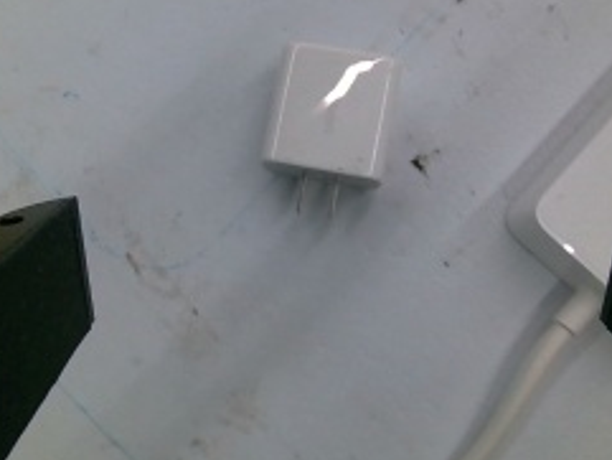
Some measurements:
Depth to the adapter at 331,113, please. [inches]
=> 8.1 inches
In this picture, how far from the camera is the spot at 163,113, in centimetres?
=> 23.3 centimetres
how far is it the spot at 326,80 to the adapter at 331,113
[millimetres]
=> 13 millimetres
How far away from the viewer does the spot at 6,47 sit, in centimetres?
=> 23.7 centimetres
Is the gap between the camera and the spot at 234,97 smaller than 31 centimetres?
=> yes
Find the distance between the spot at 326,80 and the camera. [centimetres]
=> 20.6 centimetres
